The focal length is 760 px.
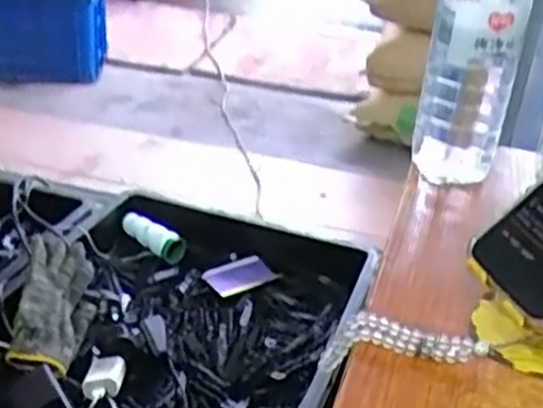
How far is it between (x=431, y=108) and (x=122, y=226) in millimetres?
659

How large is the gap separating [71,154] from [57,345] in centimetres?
113.1

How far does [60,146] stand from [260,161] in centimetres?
52.4

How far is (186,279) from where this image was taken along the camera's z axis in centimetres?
107.7

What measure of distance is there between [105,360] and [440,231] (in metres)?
0.482

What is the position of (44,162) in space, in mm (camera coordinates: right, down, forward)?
(-578, -106, 1936)

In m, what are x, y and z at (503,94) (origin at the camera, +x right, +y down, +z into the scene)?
(0.186, -0.087, 0.612)

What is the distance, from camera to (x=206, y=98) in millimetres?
2425

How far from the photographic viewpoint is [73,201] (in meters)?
1.147

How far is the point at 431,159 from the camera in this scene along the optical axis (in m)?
0.644

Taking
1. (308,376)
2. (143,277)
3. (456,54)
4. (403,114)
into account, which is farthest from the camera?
(403,114)

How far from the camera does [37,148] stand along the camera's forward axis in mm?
1987

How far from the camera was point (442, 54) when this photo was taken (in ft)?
1.967

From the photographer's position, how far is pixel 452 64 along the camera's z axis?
0.604 m

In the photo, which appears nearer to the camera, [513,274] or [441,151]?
[513,274]

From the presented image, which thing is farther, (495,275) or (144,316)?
(144,316)

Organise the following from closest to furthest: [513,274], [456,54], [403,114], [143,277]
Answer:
[513,274] < [456,54] < [143,277] < [403,114]

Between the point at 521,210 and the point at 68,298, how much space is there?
669 mm

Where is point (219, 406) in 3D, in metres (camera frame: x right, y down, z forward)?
(-0.059, 0.230, 0.858)

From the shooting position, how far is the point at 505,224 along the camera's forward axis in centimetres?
45.7

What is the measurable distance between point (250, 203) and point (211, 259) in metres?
0.724

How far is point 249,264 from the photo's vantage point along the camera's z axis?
1098 millimetres

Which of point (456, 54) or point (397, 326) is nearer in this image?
point (397, 326)
